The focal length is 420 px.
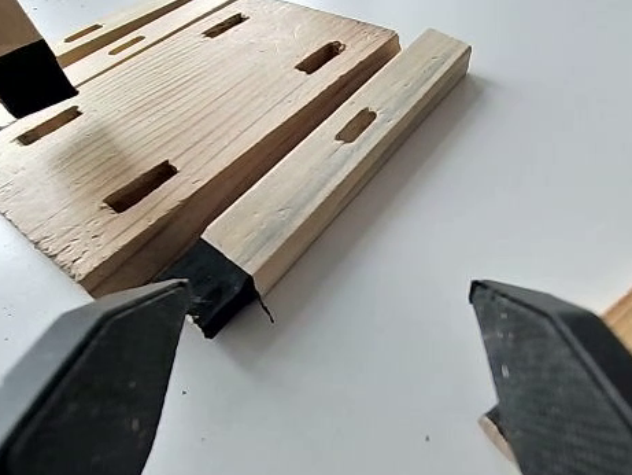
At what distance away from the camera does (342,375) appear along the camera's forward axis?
150mm

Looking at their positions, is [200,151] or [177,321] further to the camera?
[200,151]

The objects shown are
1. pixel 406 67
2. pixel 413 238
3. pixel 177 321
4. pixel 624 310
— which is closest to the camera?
pixel 177 321

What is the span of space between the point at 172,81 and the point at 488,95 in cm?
18.6

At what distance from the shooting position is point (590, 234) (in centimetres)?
17.7

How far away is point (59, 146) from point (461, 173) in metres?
0.204

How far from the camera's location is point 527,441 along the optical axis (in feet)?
0.235

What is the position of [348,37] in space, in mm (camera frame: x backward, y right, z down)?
(-257, 20, -119)

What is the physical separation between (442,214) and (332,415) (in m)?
0.105

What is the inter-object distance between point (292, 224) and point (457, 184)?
8.8 centimetres

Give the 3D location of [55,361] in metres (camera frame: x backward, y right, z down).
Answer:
(-0.062, -0.037, 0.018)

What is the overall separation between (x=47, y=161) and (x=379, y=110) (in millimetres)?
167

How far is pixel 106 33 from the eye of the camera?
1.013ft

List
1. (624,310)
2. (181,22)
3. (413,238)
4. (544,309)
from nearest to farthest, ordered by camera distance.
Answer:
1. (544,309)
2. (624,310)
3. (413,238)
4. (181,22)

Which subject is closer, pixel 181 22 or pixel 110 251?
pixel 110 251

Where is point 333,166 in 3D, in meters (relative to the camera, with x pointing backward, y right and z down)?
(-0.195, 0.008, -0.032)

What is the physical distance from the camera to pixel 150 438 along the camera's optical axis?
0.082 metres

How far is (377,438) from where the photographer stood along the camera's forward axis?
5.27 inches

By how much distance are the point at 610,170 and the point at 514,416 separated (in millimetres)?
178

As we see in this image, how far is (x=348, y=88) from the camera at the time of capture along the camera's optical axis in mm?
238

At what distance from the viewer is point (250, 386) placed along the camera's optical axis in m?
0.153

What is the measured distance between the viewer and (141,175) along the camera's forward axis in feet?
0.656

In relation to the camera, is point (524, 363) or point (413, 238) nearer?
point (524, 363)
